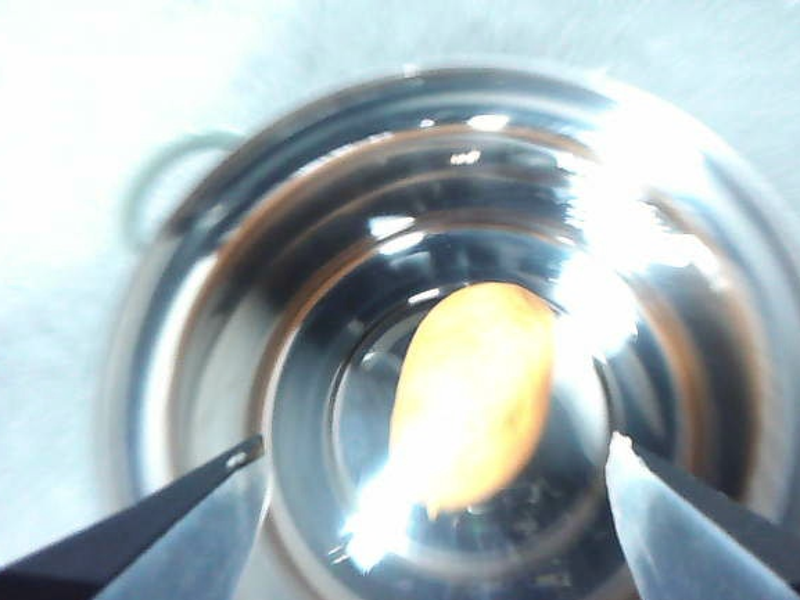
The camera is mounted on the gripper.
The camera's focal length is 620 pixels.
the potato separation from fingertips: 0.091 metres
